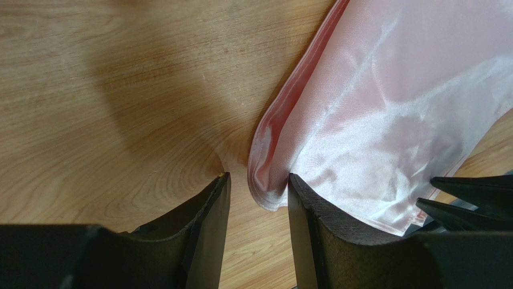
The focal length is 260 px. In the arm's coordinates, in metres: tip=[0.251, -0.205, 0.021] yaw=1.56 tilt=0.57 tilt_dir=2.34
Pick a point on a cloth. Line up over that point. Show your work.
Cloth: pixel (392, 99)
Spot straight below the gripper: (249, 168)
Gap right in the picture: about 0.109 m
Gap up in the picture: about 0.030 m
Picture right, in the arm's axes = (cos(yaw), sin(yaw)) = (cos(1.56), sin(1.56)) = (0.011, 1.000)
Picture up, in the arm's axes = (-sin(yaw), cos(yaw)) = (-1.000, 0.011)
Move = gap right * picture right + gap up * picture up = 0.109 * (0.011, 1.000) + 0.030 * (-1.000, 0.011) = (-0.029, 0.109) m
New position = tip + move = (0.251, -0.205) + (-0.029, 0.109) = (0.222, -0.096) m
Distance to move = sqrt((-0.029)^2 + 0.109^2) = 0.113 m
Already lined up (within 0.02 m)? 0.113 >= 0.02, so no
